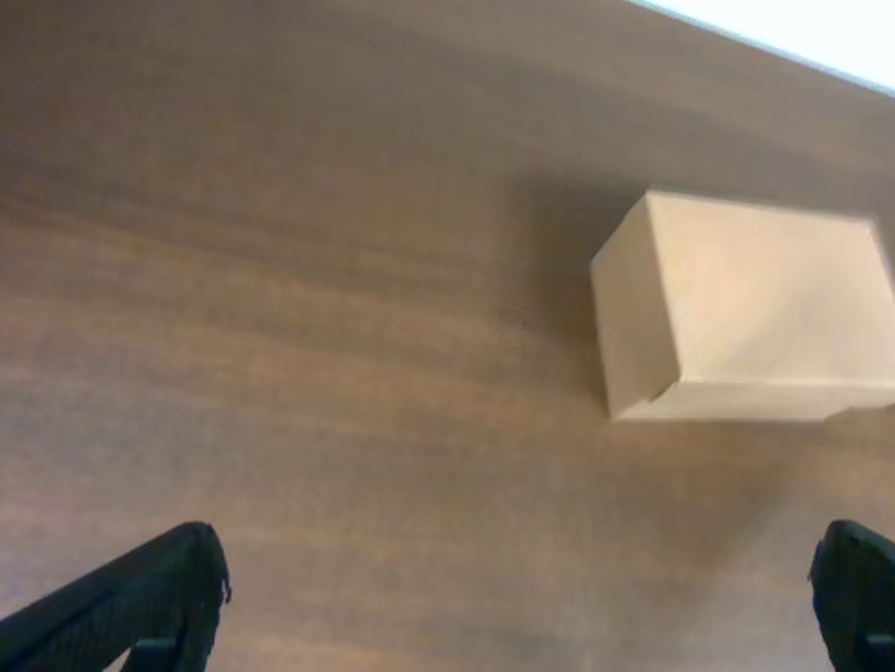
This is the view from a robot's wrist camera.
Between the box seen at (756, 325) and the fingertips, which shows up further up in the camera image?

The box seen at (756, 325)

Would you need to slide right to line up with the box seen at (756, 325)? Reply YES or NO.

YES

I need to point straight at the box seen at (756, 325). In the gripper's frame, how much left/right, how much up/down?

Right by 14.7 cm and down by 9.3 cm

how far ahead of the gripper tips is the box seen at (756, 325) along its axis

Approx. 28.3 cm

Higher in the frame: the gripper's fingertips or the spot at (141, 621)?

The gripper's fingertips

